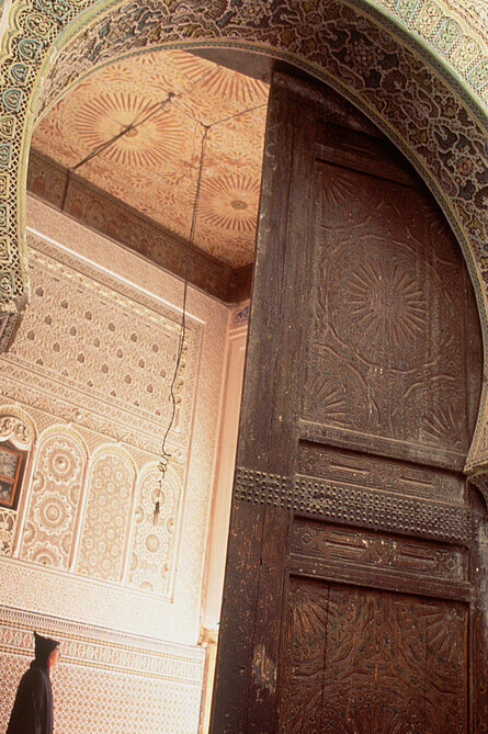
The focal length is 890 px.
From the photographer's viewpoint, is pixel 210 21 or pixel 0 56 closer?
pixel 0 56

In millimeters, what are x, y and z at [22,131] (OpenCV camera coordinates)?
(-611, -648, 2468)

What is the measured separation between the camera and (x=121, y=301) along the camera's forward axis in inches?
274

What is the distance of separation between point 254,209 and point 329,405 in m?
4.10

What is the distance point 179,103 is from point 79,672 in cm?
391

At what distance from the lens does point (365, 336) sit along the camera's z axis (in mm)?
3278

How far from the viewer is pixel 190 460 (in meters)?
7.13

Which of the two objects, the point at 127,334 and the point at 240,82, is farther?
the point at 127,334

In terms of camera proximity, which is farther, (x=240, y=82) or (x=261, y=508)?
(x=240, y=82)

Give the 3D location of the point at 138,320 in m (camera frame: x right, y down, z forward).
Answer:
(-0.83, -0.36, 7.05)

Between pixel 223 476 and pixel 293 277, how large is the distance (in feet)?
14.2

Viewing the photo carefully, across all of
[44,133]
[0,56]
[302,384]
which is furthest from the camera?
[44,133]

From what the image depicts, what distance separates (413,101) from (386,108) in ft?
0.39

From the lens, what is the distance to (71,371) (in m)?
6.51

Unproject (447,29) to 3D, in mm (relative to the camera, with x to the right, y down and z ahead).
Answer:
(739, -1226, 3382)

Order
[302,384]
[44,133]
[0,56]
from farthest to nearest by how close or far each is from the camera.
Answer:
[44,133] → [302,384] → [0,56]

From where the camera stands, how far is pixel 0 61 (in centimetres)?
253

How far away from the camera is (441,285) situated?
3506 mm

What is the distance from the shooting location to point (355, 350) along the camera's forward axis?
3238 millimetres

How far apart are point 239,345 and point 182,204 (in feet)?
4.24

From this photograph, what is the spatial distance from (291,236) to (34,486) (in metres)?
3.54

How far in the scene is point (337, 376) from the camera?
124 inches

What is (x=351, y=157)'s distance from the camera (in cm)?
352
